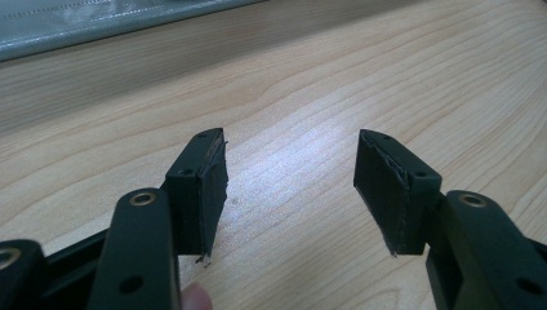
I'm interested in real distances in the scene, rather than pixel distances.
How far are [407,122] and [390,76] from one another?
3.9 centimetres

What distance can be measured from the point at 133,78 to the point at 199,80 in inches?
1.39

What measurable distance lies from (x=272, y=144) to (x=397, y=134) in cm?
8.2

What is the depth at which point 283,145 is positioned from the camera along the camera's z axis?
0.154 metres

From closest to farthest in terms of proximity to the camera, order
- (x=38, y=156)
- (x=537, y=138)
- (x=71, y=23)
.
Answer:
(x=38, y=156), (x=71, y=23), (x=537, y=138)

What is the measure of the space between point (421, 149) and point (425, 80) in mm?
64

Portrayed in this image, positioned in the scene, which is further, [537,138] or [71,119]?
[537,138]

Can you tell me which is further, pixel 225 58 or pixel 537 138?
pixel 537 138

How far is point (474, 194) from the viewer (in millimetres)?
75

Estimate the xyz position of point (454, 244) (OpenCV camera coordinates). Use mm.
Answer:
(42, 21, 65)

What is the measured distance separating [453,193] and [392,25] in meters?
0.201

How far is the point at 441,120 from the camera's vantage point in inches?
7.47

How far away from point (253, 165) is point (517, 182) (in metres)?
0.170

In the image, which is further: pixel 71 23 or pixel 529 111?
pixel 529 111

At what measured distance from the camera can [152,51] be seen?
0.545 feet

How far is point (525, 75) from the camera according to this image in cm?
23.7

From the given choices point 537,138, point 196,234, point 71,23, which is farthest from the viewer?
point 537,138

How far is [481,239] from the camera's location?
6.0 cm

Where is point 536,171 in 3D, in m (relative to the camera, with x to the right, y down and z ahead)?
(0.175, 0.011, 0.185)

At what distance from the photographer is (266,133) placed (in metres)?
0.156

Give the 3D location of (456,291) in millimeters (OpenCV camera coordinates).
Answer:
(43, 32, 66)

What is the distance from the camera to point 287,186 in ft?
0.470

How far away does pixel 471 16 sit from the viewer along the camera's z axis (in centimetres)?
26.6
